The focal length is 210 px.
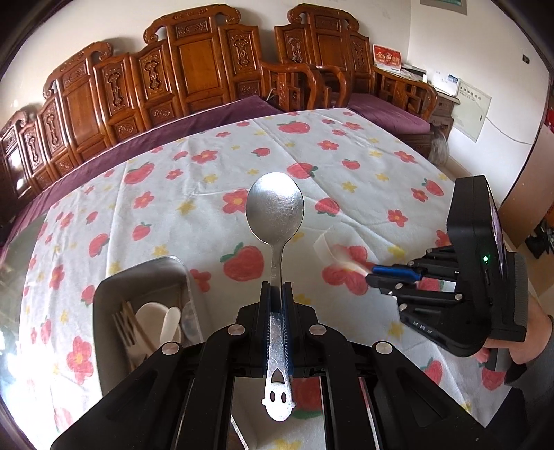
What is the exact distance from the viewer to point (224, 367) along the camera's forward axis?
0.197 feet

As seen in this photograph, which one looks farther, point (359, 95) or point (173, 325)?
point (359, 95)

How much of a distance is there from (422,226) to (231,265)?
0.283 meters

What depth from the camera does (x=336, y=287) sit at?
0.734ft

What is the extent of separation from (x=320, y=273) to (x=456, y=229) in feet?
0.540

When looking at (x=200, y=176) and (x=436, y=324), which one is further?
(x=200, y=176)

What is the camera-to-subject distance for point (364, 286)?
0.728 feet

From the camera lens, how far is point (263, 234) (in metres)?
0.152

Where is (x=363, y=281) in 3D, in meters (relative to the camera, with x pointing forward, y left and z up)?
(0.226, -0.099, -0.052)

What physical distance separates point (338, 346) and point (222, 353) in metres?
0.042

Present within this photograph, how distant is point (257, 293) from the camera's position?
0.731 feet

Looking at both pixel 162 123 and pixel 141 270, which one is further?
pixel 162 123

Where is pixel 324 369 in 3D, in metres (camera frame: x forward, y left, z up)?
(0.061, -0.016, -0.046)

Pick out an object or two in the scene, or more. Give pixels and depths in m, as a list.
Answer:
- purple cushion (388, 114): 0.810 m
- flowered tablecloth (215, 194): 0.325 m
- grey metal box (104, 329): 0.151 m
- metal spoon (275, 208): 0.144 m

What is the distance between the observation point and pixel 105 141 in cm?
79.1

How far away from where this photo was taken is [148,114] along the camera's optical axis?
2.722ft

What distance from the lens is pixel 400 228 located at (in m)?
0.272

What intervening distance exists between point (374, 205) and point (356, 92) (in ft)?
4.306
